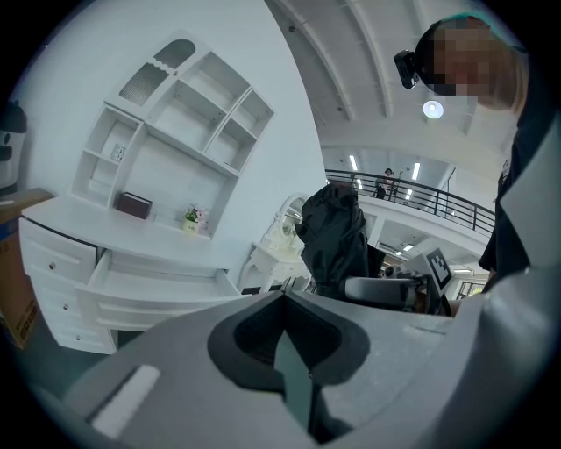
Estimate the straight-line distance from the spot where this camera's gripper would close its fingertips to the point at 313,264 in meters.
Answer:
0.059

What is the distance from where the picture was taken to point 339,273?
0.442 feet

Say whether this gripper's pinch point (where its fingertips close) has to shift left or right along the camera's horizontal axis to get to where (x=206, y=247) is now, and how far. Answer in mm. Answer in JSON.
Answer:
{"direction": "left", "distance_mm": 460}

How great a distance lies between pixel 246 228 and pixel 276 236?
45.3cm

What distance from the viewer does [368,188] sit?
369.6cm

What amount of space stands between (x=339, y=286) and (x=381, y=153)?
5.956m

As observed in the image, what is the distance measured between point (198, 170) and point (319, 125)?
584.4cm

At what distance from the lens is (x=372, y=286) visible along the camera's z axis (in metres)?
0.108

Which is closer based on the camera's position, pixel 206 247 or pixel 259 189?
pixel 206 247

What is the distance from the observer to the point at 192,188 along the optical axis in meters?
0.886

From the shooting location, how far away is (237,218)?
48.86 inches

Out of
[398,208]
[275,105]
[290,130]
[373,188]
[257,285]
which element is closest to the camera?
[275,105]

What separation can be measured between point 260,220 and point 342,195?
4.424 feet

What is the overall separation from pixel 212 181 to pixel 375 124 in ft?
19.250

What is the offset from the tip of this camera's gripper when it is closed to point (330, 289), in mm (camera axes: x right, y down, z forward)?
(49, 22, 29)

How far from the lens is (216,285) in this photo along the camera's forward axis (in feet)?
2.055

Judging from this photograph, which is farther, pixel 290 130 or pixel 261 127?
pixel 290 130

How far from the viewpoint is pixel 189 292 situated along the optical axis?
19.00 inches

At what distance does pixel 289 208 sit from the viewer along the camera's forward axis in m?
1.786

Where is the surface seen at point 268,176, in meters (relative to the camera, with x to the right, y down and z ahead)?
(-0.133, -0.508, 1.349)

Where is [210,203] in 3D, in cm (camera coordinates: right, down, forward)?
(-59.1, -17.5, 103.1)

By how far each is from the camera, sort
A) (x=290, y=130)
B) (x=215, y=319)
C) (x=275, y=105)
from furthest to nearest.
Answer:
(x=290, y=130) → (x=275, y=105) → (x=215, y=319)

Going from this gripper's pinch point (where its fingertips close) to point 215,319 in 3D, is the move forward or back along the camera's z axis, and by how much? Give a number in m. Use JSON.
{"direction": "back", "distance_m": 0.049}

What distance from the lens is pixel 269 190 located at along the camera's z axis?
1421 millimetres

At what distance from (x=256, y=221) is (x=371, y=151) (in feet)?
17.260

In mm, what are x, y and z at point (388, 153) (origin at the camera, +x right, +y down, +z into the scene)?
(3994, -2638, 3781)

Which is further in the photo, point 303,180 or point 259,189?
point 303,180
